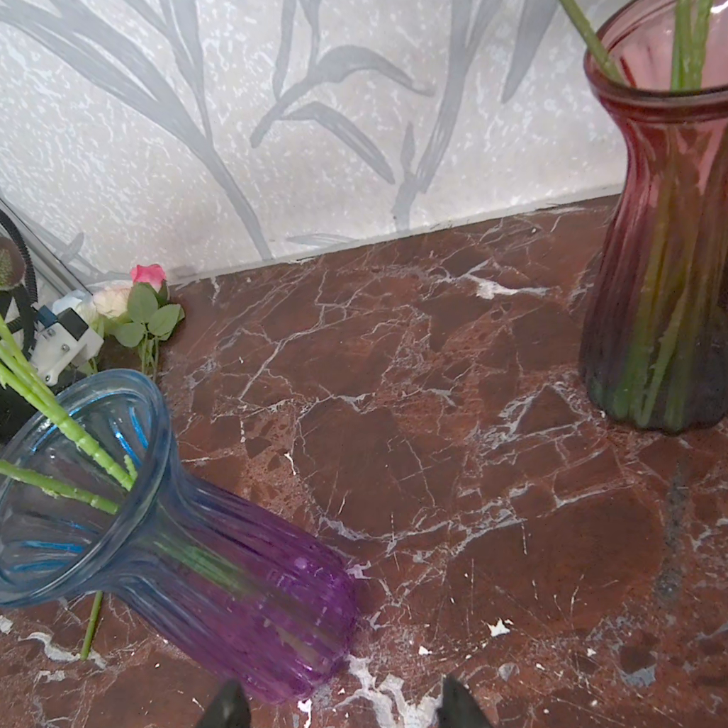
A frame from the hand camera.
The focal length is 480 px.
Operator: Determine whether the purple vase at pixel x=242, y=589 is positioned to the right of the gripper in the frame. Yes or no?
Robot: No.
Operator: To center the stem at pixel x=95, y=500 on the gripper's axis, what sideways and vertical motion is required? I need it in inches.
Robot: left: 5 and down: 2
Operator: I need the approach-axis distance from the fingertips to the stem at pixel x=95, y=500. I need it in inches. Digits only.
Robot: 5
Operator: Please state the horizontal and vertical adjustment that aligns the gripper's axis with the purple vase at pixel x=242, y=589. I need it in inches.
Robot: left: 2 and down: 4
